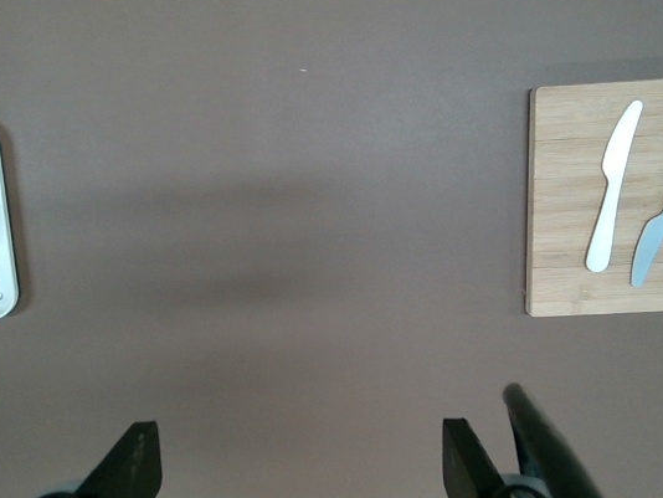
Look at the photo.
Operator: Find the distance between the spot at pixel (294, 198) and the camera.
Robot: Approx. 0.509 m
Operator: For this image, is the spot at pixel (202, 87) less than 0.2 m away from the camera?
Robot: No
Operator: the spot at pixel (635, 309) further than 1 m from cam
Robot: No
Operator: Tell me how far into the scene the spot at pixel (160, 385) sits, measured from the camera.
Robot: Approx. 0.553 m
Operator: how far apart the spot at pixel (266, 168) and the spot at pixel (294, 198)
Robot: Approx. 0.043 m
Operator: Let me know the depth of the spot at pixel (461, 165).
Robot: Approx. 0.499 m
